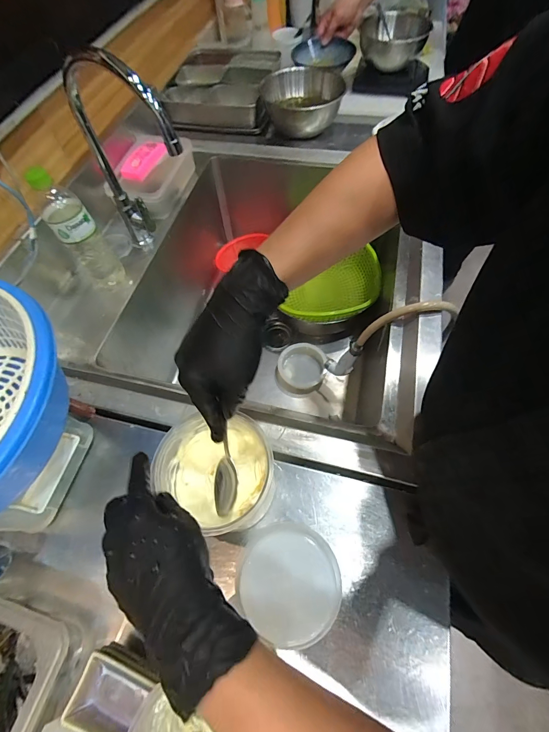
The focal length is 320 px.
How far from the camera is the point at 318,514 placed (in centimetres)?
43.9

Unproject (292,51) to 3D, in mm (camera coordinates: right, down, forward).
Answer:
(52, -904, 934)

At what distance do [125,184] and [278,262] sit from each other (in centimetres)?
69.4

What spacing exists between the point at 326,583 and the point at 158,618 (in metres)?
0.233

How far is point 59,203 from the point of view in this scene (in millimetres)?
541

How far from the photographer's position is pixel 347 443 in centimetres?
47.2

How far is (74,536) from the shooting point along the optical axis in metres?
0.437

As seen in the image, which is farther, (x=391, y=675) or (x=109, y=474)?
(x=109, y=474)

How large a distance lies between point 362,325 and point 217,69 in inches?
35.10

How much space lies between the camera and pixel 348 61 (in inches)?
34.86

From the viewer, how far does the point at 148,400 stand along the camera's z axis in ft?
1.683

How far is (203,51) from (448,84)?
1095 millimetres

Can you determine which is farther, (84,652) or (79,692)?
(84,652)

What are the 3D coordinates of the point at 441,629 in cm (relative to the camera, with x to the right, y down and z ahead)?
(19.1, 30.2, 37.2)

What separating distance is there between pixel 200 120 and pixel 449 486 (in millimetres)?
1042

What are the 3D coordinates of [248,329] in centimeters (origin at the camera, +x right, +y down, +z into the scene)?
(-2.2, -3.0, 27.0)

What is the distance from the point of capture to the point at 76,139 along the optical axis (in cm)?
65.3

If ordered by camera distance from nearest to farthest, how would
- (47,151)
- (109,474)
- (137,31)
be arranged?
(109,474) → (47,151) → (137,31)

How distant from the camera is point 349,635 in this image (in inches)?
14.62

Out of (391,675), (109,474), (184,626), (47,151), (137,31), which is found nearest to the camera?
(184,626)

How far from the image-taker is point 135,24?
0.785 m

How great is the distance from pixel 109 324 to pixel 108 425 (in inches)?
9.21

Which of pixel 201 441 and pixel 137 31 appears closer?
pixel 201 441
